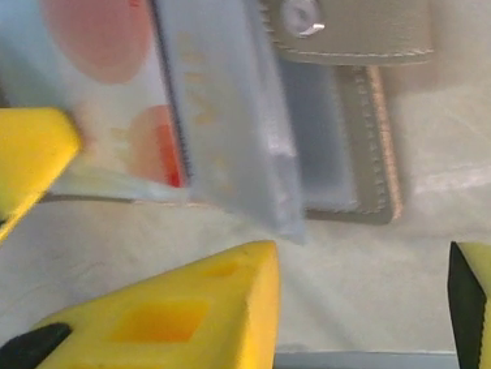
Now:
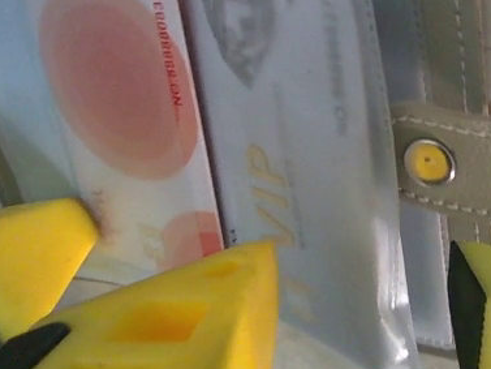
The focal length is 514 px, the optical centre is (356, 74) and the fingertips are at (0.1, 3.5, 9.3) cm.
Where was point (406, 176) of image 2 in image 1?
[287, 33]
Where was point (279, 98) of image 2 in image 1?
out of view
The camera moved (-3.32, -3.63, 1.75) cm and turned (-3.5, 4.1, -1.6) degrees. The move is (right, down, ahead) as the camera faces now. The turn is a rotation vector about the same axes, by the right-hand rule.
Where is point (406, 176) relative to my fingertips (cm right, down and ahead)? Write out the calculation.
Same point in image 1: (287, 33)
Lens distortion: small
With the camera's turn undone = (287, 33) rotated by (3.5, -4.1, 1.6) degrees = (250, -2)
Shift in y = -2 - 176 = -178 px
Pixels from centre = -2 - 74 = -76 px
Depth = (focal length · move down - pixels from centre · move ahead) / shift = (514 · (-3.63) - (-76) · 1.75) / (-178) = (-1865.82 - (-133)) / (-178) = -1732.82 / (-178) = 9.7 cm
Right of the camera = (x - centre x) · depth / focal length = (406 - 356) · 9.7 / 514 = 0.9 cm
Down from the camera = (y - centre y) · depth / focal length = (176 - 74) · 9.7 / 514 = 1.9 cm
From the fingertips = (right, down, depth) - fingertips = (0.9, 1.9, 9.7) - (0.1, 3.5, 9.3) = (0.8, -1.6, 0.4) cm
Would closing now pinch that exact spot? maybe
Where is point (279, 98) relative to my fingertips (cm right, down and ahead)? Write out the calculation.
Same point in image 1: out of view, so can't triangulate
Depth ≈ 10.6 cm
Right of the camera = (x - centre x) · depth / focal length = (279 - 356) · 10.6 / 514 = -1.6 cm
Down from the camera = (y - centre y) · depth / focal length = (98 - 74) · 10.6 / 514 = 0.5 cm
From the fingertips = (right, down, depth) - fingertips = (-1.6, 0.5, 10.6) - (0.1, 3.5, 9.3) = (-1.7, -3.0, 1.3) cm
Would closing now pinch that exact spot? no
